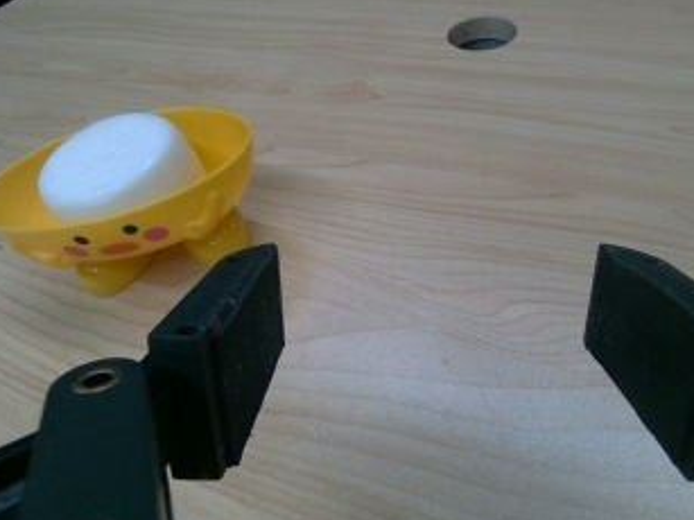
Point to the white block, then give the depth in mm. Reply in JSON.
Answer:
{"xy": [120, 163], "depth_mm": 214}

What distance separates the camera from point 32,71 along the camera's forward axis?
0.454m

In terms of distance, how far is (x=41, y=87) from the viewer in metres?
0.431

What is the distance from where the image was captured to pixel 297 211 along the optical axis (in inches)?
10.55

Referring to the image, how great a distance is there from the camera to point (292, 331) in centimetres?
22.0

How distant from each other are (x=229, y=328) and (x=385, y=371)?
0.426ft

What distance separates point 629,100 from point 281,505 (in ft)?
0.900

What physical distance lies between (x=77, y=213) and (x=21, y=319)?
88 mm

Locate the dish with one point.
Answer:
[213, 159]

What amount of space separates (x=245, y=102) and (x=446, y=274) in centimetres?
20.9

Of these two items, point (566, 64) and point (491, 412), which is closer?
point (491, 412)

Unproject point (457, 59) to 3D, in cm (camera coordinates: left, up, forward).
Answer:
(-7.7, 13.8, 33.1)

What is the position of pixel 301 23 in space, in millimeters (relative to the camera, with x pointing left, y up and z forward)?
(36, 196, 411)

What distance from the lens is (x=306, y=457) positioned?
183 millimetres

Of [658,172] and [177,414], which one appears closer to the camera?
[177,414]

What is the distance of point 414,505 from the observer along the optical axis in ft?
0.539

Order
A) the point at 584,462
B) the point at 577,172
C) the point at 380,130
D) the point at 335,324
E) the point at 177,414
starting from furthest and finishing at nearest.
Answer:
the point at 380,130 > the point at 577,172 > the point at 335,324 > the point at 584,462 > the point at 177,414

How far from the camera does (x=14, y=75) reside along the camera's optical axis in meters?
0.454

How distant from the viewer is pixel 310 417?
193mm
